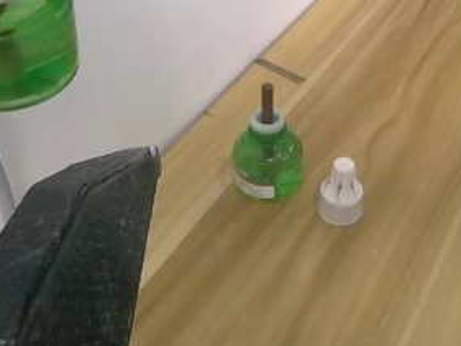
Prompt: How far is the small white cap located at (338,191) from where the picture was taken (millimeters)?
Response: 392mm

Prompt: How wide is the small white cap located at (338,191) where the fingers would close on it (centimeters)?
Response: 2.7cm

